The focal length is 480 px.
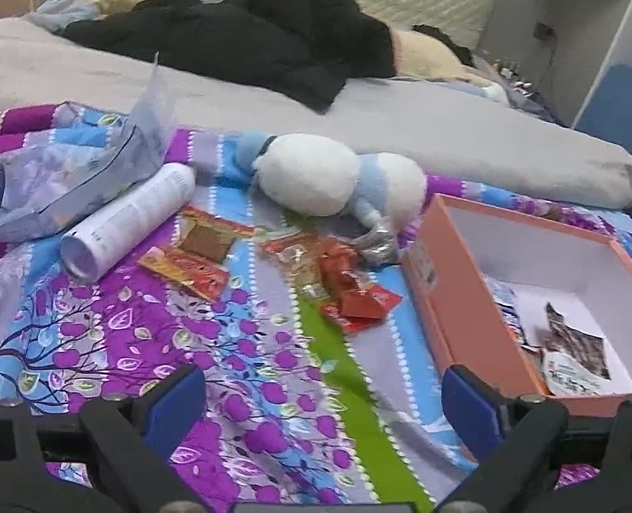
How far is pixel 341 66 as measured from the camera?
99.5cm

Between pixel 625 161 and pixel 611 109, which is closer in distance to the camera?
pixel 625 161

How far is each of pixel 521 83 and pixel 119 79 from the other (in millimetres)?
2144

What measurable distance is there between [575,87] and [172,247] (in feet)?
7.149

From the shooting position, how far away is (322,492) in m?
0.331

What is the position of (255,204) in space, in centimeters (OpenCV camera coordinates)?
(-8.2, -7.1, 64.4)

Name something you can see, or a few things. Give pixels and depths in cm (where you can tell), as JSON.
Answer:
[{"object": "plush toy", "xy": [326, 175], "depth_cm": 59.4}, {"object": "patterned quilt", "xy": [262, 359], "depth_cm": 45.8}, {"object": "white can", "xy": [129, 219], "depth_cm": 48.4}, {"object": "clear bag", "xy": [72, 181]}]

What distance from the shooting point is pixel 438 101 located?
1052 mm

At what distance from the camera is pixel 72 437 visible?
0.273ft

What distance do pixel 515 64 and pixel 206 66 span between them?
1.982m

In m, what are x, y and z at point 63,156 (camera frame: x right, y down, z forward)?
(-0.318, -0.126, 0.532)

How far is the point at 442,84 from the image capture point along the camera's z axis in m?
1.265

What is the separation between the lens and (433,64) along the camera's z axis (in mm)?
1308

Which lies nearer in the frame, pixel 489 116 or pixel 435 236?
pixel 435 236

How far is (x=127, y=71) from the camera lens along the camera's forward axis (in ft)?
2.334

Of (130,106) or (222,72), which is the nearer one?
(130,106)

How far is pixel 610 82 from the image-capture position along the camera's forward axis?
5.812 ft

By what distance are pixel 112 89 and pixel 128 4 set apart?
46.8cm
